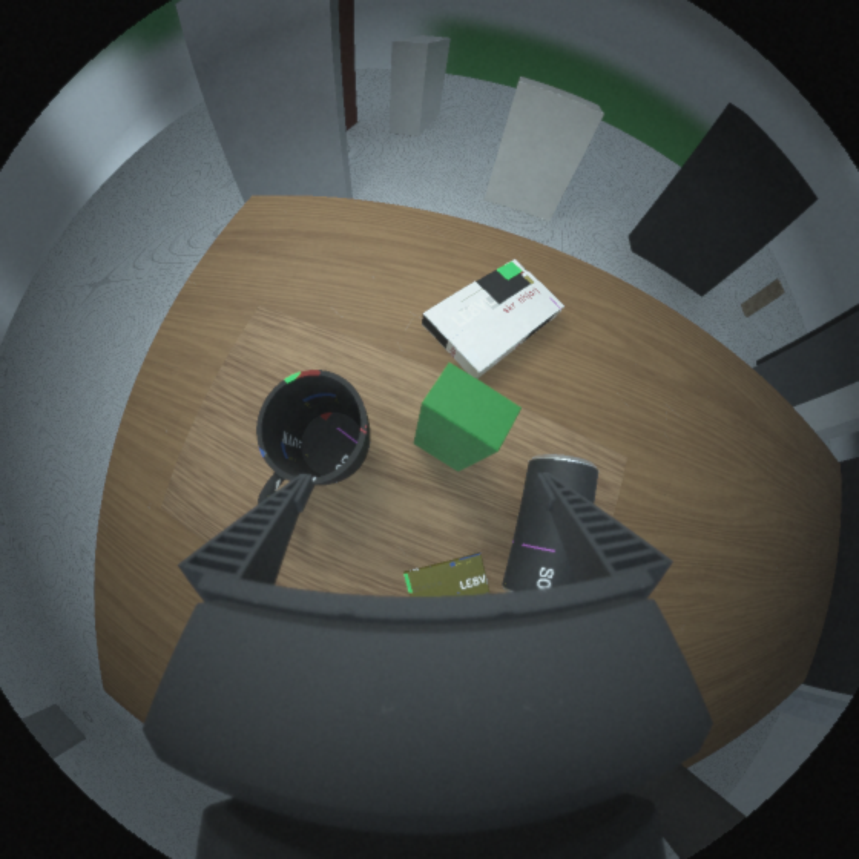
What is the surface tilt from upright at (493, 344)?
90°
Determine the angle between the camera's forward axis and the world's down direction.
14°
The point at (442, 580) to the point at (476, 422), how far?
16.4 cm
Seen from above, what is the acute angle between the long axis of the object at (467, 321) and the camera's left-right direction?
40°
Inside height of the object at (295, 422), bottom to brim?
7.5 cm
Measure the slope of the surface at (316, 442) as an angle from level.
0°
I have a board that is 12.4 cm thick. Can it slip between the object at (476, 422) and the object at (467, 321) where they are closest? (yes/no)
no
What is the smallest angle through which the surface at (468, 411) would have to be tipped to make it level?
0°
